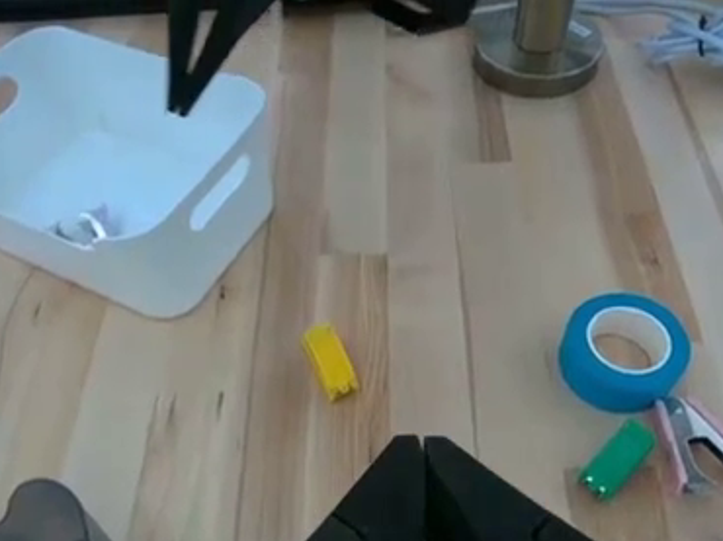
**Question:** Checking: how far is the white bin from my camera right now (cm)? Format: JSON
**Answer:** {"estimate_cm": 46.6}

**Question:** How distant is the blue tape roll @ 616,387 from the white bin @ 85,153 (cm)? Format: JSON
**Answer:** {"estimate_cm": 40.1}

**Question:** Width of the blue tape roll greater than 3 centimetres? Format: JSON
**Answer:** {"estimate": true}

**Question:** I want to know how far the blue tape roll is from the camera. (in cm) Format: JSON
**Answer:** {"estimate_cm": 31.8}

